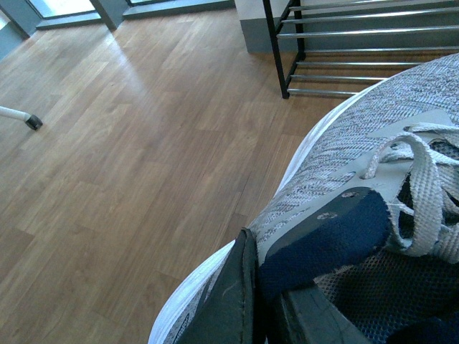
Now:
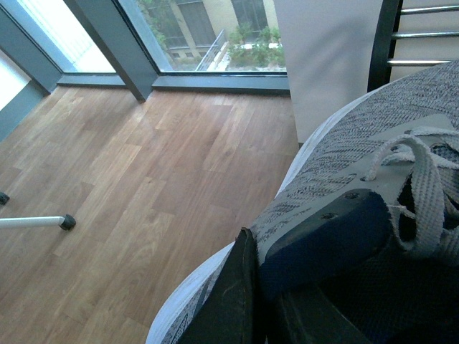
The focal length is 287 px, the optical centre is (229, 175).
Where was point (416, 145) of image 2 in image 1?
on the gripper
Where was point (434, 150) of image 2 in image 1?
on the gripper
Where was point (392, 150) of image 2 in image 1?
on the gripper
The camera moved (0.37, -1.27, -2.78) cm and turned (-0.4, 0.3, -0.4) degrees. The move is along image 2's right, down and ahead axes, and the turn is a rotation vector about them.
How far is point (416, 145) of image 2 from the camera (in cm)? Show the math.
Match in image 1: it moves with the camera, so can't triangulate
Estimated depth ~ 7.6 cm
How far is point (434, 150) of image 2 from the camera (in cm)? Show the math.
Match in image 1: it moves with the camera, so can't triangulate
Estimated depth ~ 9.1 cm
